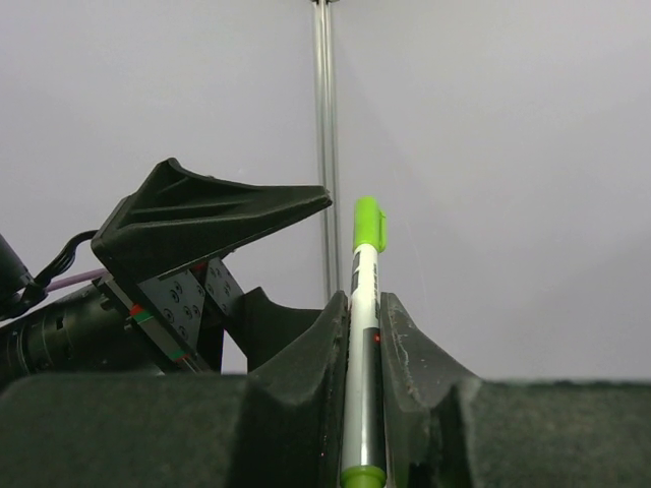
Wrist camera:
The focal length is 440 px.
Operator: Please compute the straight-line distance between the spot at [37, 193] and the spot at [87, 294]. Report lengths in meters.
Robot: 0.463 m
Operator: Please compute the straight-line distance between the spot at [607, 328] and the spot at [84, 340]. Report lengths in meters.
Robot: 0.682 m
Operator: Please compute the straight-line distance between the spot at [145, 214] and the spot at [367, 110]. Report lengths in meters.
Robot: 0.754 m
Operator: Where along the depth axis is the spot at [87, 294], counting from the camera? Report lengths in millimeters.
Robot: 221 mm
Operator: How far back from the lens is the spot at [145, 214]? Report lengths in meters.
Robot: 0.187 m
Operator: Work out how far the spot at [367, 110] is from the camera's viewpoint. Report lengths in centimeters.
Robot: 87.9 cm
